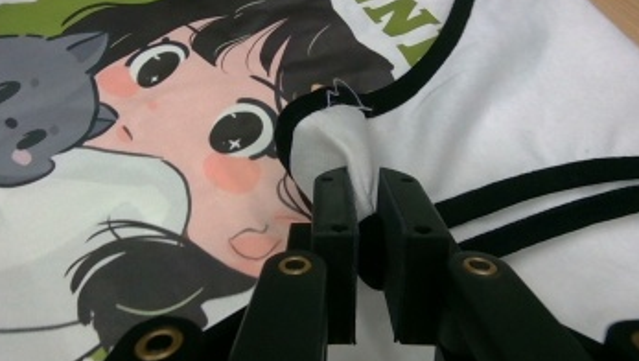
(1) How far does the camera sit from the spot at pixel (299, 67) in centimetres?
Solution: I'd say 15.7 cm.
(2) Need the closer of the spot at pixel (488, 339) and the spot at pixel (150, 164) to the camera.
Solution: The spot at pixel (488, 339) is closer to the camera.
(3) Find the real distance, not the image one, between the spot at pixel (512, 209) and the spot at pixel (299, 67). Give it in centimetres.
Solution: About 9.3 cm.
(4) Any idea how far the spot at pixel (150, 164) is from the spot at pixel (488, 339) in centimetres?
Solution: That's roughly 11.7 cm.
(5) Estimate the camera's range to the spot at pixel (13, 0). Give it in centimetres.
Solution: It's roughly 16.9 cm from the lens.
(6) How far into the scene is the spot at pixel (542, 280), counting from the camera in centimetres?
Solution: Roughly 10.2 cm.
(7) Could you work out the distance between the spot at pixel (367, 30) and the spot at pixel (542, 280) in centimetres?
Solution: Straight line: 11.6 cm.
